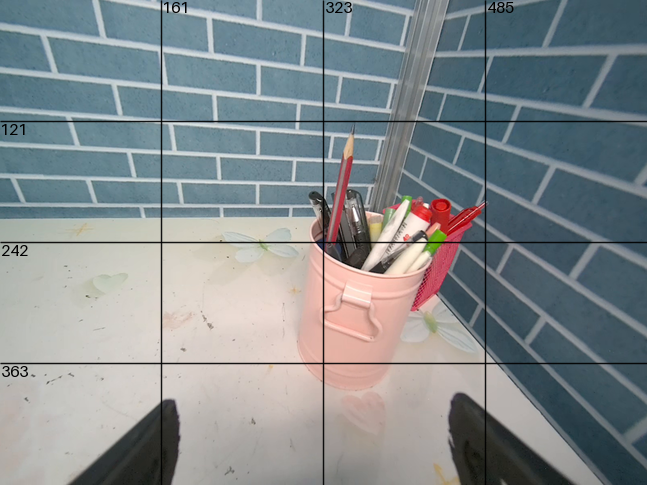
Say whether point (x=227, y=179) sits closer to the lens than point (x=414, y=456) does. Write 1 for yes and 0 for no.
0

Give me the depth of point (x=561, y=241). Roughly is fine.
Approx. 28 centimetres.

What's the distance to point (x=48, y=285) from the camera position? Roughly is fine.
Approx. 28 centimetres.

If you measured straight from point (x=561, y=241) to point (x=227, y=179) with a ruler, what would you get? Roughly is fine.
Approx. 45 centimetres.

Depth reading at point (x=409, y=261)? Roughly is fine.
Approx. 18 centimetres.

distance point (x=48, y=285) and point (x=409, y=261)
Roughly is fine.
Approx. 37 centimetres.

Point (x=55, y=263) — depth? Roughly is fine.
Approx. 31 centimetres.

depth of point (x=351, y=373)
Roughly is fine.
Approx. 23 centimetres.

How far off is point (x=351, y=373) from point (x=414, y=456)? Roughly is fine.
Approx. 7 centimetres.

